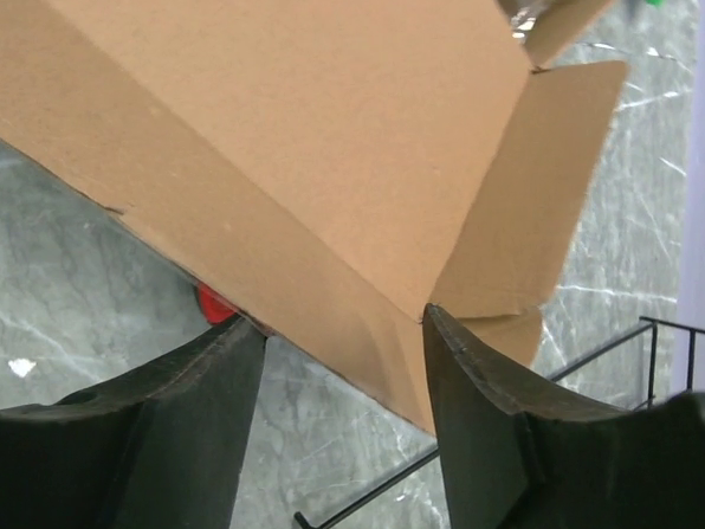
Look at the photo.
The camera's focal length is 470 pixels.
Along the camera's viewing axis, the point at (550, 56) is 0.276m out.
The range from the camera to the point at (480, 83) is 0.247m.
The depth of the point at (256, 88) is 0.172m.
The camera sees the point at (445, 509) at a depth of 0.378m.
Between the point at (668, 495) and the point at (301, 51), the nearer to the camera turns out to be the point at (668, 495).
